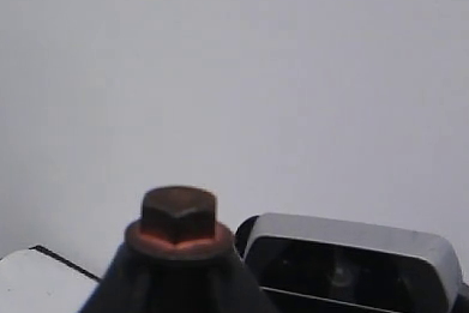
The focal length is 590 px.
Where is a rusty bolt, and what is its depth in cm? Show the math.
Pixel: (178, 211)
Edges: (142, 215), (215, 215)
Size in the image = 215 - 142 = 73 px
Physical size: about 1.4 cm
Distance from the camera = focal length * physical size / size in the image = 590 * 1.4 / 73 = 11.3 cm
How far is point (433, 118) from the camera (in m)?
0.647
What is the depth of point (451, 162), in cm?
64.6
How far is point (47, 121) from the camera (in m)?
0.901
